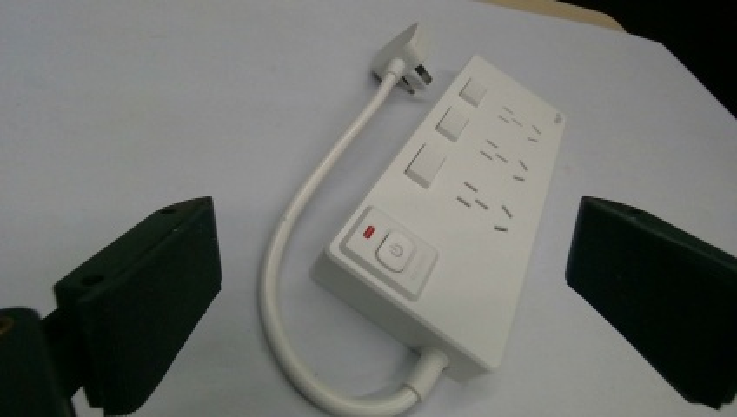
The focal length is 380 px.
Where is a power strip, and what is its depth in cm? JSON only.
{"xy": [423, 259], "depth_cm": 16.3}
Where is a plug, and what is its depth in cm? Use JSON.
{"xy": [400, 58], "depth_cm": 24.1}
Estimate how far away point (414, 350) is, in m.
0.168
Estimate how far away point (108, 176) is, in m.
0.161
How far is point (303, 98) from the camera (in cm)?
22.8
